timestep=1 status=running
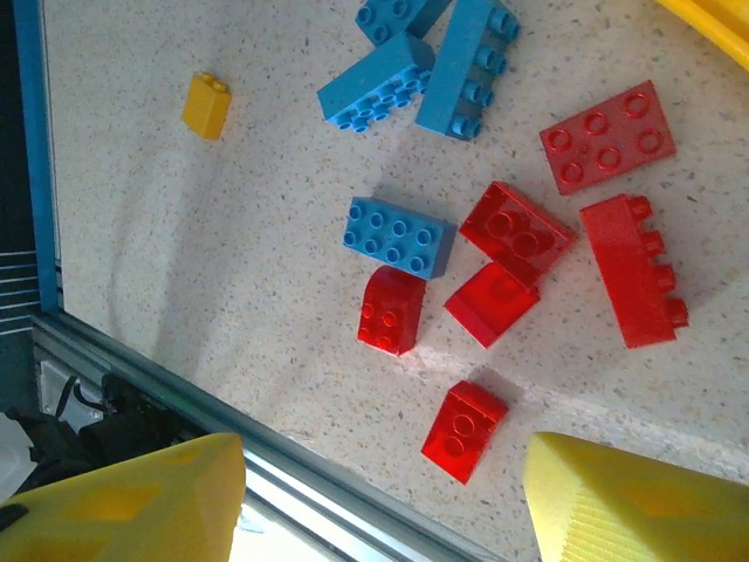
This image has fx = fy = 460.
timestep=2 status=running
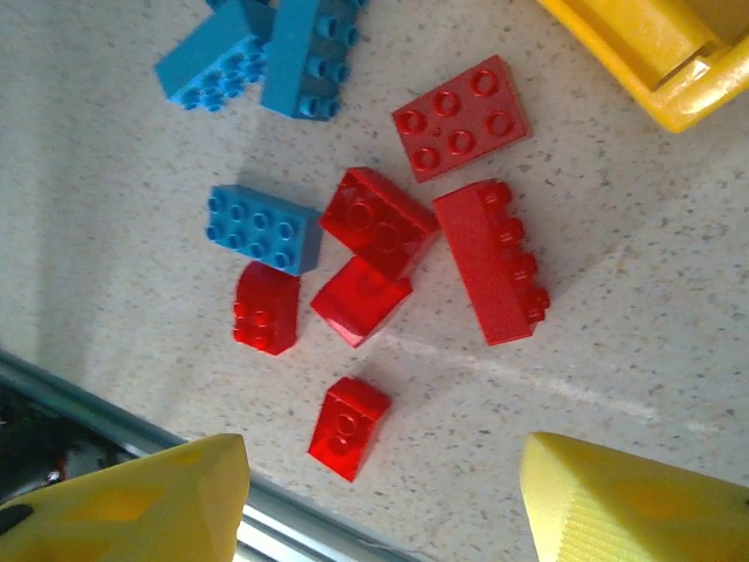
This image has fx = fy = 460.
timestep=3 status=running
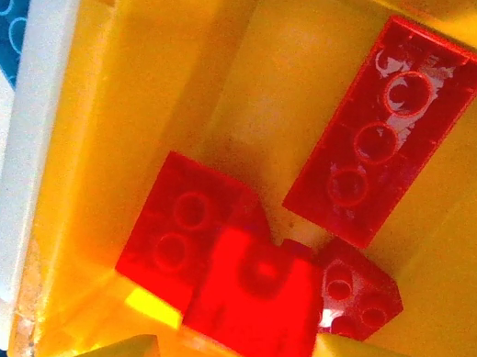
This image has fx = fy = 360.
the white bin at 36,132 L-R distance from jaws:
0.04 meters to the left.
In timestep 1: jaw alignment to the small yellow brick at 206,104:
0.13 meters to the left, 0.04 meters up.
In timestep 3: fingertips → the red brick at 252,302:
0.03 meters.
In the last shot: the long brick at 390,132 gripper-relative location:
0.05 meters to the right, 0.05 meters up, 0.04 meters forward.
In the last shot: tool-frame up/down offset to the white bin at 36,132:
0.05 meters up.
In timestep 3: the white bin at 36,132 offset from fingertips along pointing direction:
0.01 meters.
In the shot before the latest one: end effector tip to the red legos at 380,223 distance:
0.13 meters.
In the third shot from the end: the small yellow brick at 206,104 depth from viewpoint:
0.35 meters.
